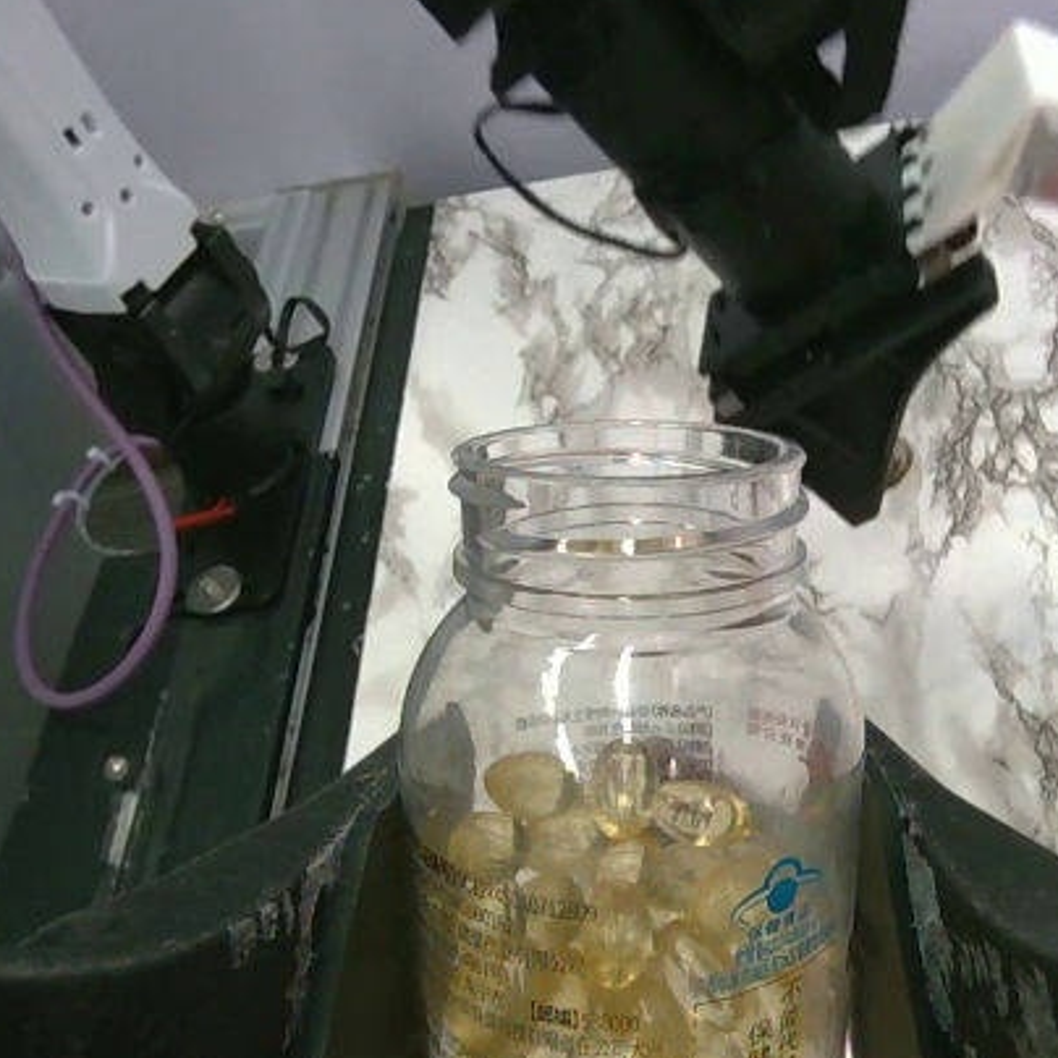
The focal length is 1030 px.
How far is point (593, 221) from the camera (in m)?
0.683
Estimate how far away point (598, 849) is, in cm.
9.4
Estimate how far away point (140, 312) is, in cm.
45.1
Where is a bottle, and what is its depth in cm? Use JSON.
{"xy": [635, 726], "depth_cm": 9.4}
